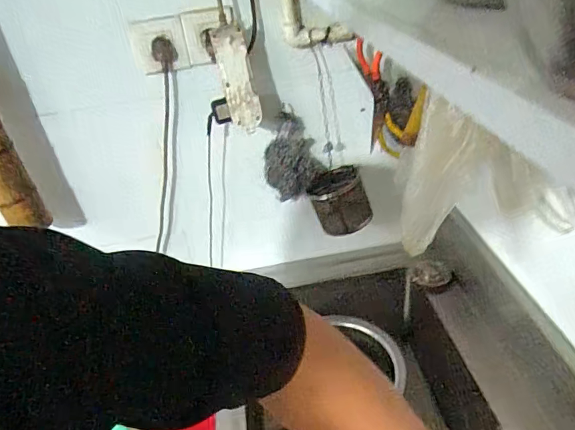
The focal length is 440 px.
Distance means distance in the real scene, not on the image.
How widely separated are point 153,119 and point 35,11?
0.865ft

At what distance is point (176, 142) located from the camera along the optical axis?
2.952 feet

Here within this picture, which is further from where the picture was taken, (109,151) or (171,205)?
(171,205)

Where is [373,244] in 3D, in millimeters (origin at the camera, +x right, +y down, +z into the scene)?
(208, 72, 1073)

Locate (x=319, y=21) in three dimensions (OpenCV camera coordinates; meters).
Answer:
(0.055, -0.328, 0.746)

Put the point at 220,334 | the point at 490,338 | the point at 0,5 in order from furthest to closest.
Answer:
the point at 490,338 → the point at 0,5 → the point at 220,334

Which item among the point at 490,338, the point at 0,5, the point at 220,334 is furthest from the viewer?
the point at 490,338

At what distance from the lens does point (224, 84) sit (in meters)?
0.750

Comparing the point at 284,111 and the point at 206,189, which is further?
the point at 206,189

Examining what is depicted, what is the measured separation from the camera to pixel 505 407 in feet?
2.939

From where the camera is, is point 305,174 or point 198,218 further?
point 198,218

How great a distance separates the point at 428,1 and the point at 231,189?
0.530m

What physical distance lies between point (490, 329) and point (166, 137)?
0.785 m

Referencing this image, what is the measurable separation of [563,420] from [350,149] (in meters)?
0.663

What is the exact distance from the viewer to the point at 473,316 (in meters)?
0.948

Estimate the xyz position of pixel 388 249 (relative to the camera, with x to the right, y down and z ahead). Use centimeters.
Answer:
(24.5, 8.4, 107.5)

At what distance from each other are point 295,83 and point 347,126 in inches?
5.36

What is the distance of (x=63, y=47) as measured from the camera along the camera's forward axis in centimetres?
81.4

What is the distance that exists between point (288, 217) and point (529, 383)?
1.924ft

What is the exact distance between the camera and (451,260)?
96.4 cm

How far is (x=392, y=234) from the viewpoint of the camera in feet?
3.402

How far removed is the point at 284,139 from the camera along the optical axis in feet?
2.847

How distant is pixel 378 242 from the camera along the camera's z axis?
1.064 meters
